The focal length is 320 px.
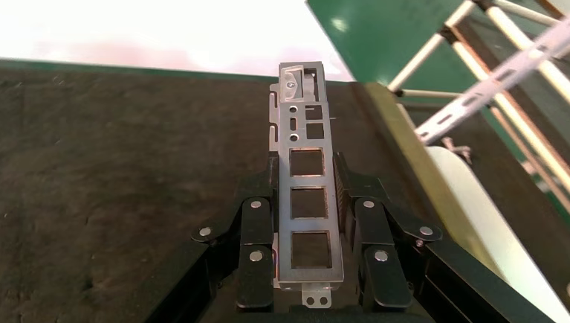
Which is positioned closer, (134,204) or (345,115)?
(134,204)

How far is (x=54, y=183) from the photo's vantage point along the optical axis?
19.5 centimetres

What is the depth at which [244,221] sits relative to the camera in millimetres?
111

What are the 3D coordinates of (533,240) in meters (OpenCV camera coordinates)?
(0.893, 0.282, 1.146)

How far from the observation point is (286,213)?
0.478ft

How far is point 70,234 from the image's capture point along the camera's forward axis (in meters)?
0.185

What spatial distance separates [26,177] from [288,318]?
197mm

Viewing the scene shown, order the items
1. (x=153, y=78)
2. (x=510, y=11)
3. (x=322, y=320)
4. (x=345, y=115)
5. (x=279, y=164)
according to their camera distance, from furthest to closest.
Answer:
(x=510, y=11)
(x=345, y=115)
(x=153, y=78)
(x=279, y=164)
(x=322, y=320)

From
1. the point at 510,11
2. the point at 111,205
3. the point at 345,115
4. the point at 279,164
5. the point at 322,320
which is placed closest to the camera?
the point at 322,320

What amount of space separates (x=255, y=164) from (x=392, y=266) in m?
0.191

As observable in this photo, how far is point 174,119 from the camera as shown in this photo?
0.258 m

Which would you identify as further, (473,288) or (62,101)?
(62,101)

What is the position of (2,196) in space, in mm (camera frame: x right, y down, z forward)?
(-158, 20, 180)

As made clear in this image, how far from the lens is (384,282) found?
0.084 meters

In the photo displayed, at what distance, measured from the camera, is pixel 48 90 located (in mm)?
225

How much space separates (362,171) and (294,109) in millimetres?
169

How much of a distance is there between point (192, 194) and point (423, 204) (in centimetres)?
22.9

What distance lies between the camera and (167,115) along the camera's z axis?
25.6 cm

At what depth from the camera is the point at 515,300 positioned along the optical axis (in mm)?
80

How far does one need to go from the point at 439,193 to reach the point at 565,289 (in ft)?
3.827

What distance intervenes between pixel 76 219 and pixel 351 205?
0.163 metres

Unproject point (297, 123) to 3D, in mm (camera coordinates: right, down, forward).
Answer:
(7, -19, 167)

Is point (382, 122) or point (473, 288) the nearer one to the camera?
point (473, 288)
